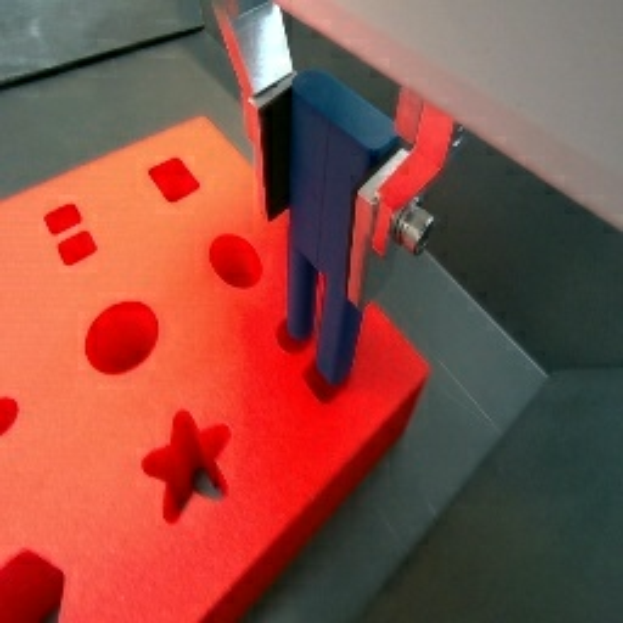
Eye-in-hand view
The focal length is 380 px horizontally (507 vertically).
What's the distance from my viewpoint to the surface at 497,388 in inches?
9.9 inches.

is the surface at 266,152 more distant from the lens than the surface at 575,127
Yes.

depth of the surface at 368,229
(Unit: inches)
4.4 inches.

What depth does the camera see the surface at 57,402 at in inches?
6.8 inches.

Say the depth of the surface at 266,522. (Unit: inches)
6.1 inches.

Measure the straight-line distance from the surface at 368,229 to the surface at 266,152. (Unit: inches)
1.9 inches.

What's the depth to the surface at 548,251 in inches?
9.5 inches.

